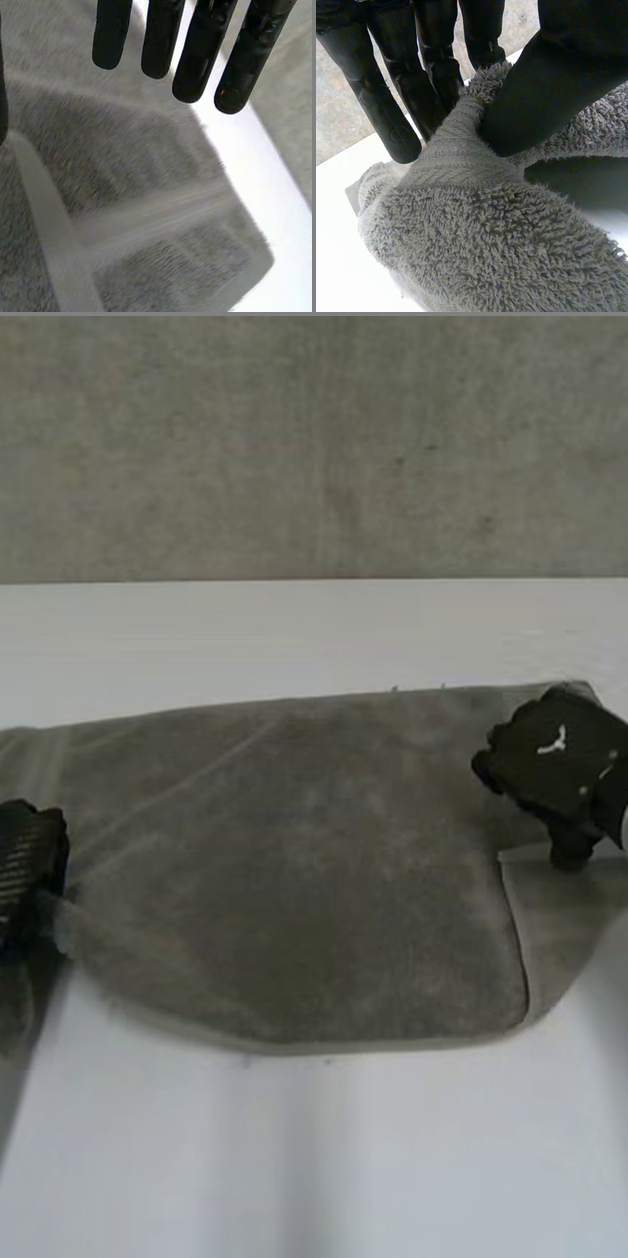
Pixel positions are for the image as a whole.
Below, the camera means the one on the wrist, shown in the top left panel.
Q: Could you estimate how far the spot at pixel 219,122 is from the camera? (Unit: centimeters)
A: about 46.9 cm
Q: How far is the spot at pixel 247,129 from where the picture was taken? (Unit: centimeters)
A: about 53.8 cm
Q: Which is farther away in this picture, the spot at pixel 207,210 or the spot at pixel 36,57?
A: the spot at pixel 207,210
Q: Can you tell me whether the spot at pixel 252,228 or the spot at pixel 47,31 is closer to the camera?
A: the spot at pixel 47,31
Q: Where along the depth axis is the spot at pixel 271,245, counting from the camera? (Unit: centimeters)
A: about 41.2 cm
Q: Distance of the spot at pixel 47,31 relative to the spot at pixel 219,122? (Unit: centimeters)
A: about 27.0 cm
